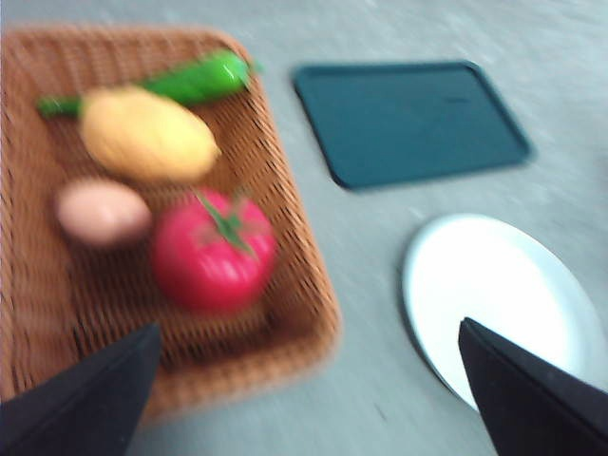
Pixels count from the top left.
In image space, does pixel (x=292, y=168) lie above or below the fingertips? Pixel (x=292, y=168) appears above the fingertips in the picture.
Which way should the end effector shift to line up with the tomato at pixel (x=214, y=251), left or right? Hmm, left.
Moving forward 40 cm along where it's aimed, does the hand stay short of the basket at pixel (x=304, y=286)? No
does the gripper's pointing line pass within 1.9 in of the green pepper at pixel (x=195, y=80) No
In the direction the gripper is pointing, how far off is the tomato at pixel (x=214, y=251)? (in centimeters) About 14 cm, forward only.
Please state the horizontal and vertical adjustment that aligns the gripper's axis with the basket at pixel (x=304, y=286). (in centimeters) To line the gripper up with the basket at pixel (x=304, y=286) in its own frame, it should move 1 cm to the left and 7 cm down.
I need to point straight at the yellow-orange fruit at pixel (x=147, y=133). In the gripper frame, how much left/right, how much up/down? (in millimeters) You'd move 117 mm to the left and 26 mm up.
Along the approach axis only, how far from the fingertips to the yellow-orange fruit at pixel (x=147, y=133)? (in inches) About 8 in.
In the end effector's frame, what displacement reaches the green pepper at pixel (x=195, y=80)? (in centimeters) In gripper coordinates, the offset from the fingertips to the green pepper at pixel (x=195, y=80) is 10 cm to the left, 6 cm up and 27 cm forward.
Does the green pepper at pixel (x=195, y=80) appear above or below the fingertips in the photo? The green pepper at pixel (x=195, y=80) appears above the fingertips in the photo.
